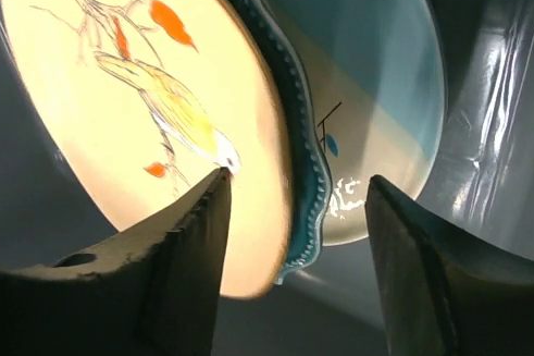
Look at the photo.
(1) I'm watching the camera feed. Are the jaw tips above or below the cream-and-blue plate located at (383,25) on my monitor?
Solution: below
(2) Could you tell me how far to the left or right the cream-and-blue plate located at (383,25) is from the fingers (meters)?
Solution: right 0.034m
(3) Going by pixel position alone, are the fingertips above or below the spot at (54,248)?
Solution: above
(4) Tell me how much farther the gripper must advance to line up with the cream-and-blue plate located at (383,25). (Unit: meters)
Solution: roughly 0.056m
